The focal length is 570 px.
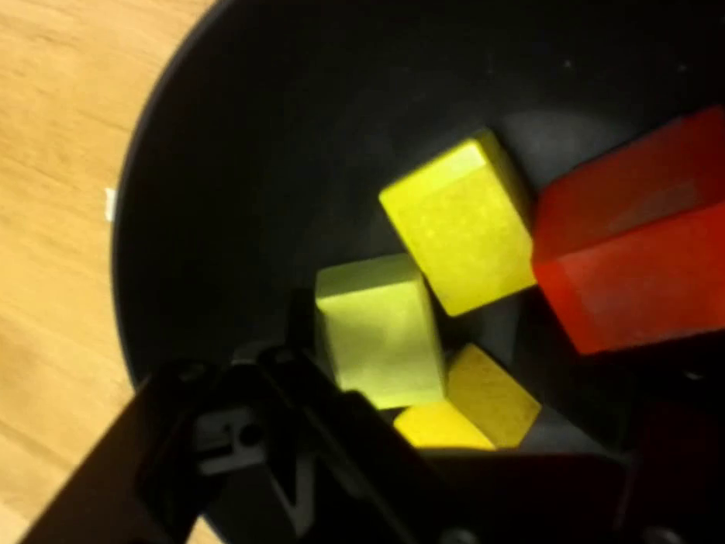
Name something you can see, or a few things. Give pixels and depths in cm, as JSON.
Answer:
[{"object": "larger red block", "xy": [667, 233], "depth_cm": 10.6}, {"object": "darker yellow block", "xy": [494, 396], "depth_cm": 16.6}, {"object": "bright yellow block", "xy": [461, 226], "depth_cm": 14.0}, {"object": "pale yellow-green block", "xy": [380, 342], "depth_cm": 15.3}]

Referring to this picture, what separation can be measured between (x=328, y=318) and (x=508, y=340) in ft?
0.182

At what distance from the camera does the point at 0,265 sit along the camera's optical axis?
0.806 feet

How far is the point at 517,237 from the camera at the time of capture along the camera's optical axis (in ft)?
0.447

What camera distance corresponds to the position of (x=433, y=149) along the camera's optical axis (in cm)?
15.4

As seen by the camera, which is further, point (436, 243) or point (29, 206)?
point (29, 206)

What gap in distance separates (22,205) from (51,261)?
0.025 m

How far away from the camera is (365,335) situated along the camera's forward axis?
153 mm

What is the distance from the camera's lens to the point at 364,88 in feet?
0.467

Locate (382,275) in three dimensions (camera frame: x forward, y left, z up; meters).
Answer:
(0.154, -0.005, -0.001)

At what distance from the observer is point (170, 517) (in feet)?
0.294

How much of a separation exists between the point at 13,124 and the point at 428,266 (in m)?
0.172

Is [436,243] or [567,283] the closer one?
[567,283]

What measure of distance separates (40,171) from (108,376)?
9.3 centimetres

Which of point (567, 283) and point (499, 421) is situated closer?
point (567, 283)

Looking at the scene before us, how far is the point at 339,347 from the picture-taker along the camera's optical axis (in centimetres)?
15.6

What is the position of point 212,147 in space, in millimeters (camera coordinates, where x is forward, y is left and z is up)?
(134, 36, 30)

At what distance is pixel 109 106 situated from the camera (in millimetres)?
190
